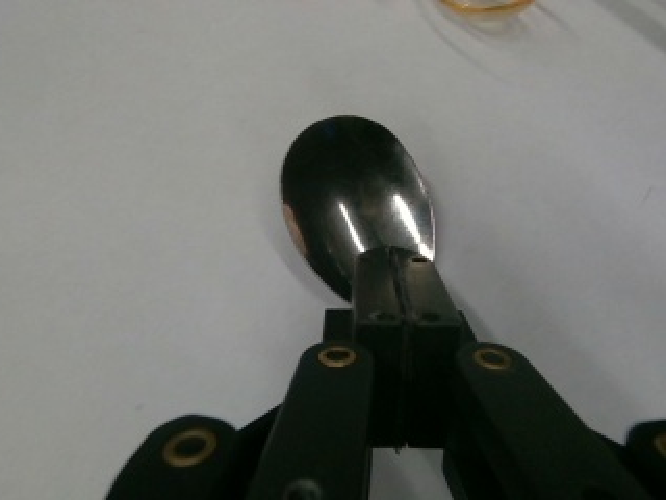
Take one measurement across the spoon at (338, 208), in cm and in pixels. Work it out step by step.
Physical size ≈ 3.1 cm
Opposite edges: (290, 232), (417, 170)
Apparent size = √((417 - 290)² + (232 - 170)²) = 141 px
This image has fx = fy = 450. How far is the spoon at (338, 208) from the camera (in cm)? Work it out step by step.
Depth = focal length · physical size / apparent size = 450 · 3.1 / 141 = 9.9 cm
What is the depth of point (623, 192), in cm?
12.4
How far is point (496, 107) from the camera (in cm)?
13.6
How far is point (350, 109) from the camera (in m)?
0.137
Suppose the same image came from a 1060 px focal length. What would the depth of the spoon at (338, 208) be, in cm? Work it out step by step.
Depth = focal length · physical size / apparent size = 1060 · 3.1 / 141 = 23.3 cm
